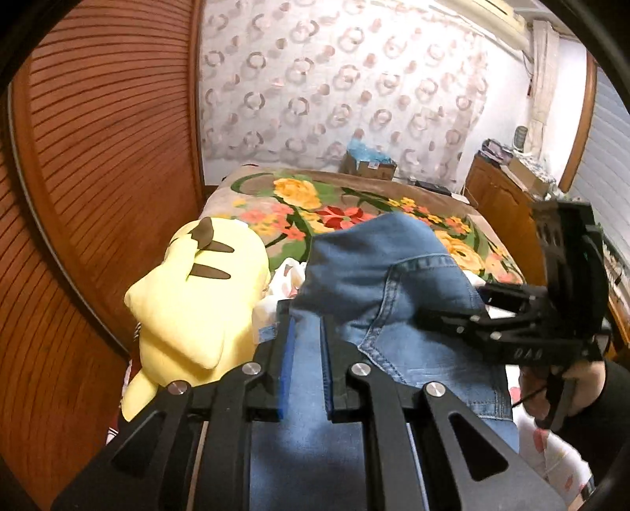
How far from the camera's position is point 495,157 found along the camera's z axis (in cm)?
143.7

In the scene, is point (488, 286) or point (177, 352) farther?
point (177, 352)

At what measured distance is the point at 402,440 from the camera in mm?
47

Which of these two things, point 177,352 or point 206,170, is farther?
point 206,170

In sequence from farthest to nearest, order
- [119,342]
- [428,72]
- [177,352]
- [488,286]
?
[428,72]
[119,342]
[177,352]
[488,286]

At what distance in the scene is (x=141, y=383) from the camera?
32.9 centimetres

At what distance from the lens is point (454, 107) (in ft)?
4.508

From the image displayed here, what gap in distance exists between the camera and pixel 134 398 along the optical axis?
1.003ft

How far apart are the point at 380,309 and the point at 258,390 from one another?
11.3cm

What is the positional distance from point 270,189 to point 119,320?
745 mm

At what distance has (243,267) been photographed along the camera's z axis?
0.441m

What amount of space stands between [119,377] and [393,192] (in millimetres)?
1343

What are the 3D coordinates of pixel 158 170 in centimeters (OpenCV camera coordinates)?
(-44.4, -27.5, 57.9)

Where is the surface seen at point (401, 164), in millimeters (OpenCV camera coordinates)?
(748, -806, 1760)

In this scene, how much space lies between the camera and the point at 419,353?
14.8cm

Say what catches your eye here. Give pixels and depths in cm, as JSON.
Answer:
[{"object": "yellow plush", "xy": [197, 295], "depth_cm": 35.7}, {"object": "pants", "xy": [378, 283], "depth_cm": 16.7}, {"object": "bed", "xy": [354, 204], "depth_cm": 98.2}]

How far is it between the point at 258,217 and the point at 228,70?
136.2 cm

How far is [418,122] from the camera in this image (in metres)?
1.518
